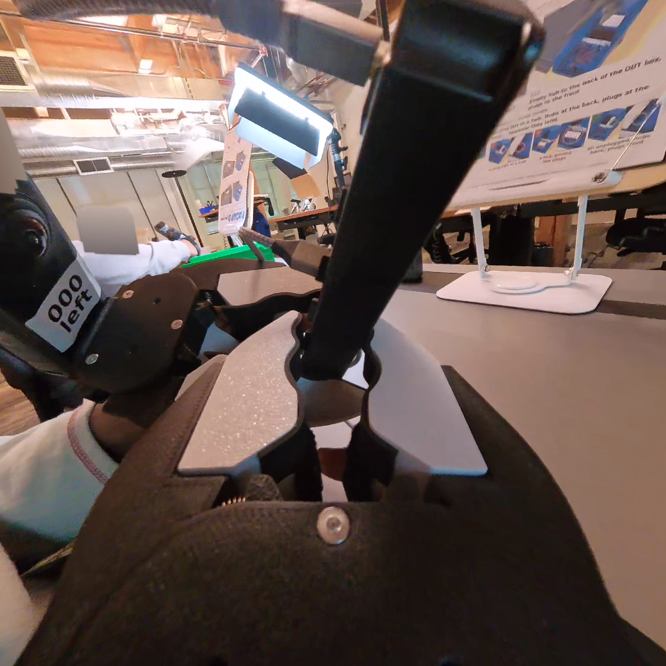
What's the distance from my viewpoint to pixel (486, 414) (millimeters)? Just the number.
77
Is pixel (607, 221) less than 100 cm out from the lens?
No.
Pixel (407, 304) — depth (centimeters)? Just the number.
51.7
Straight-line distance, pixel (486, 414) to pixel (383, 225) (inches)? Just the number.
2.3
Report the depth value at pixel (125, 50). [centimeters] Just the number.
379.1
